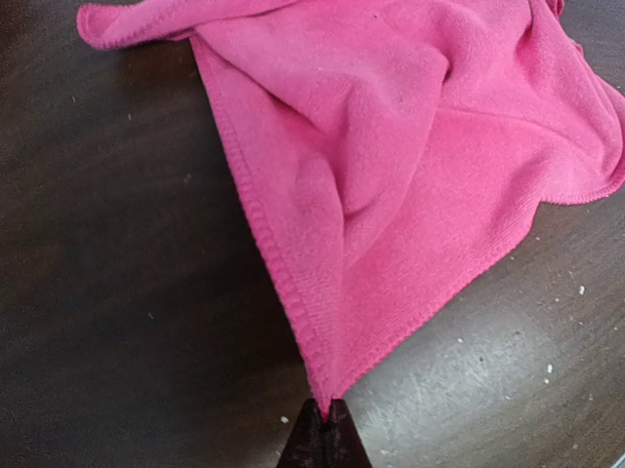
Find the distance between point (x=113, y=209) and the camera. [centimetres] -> 13.2 centimetres.
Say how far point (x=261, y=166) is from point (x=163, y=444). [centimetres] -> 13.2 centimetres.
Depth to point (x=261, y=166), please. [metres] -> 0.127 metres.
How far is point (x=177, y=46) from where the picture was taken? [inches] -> 5.7 inches.
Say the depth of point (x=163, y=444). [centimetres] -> 11.9 centimetres.
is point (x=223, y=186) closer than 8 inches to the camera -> Yes.
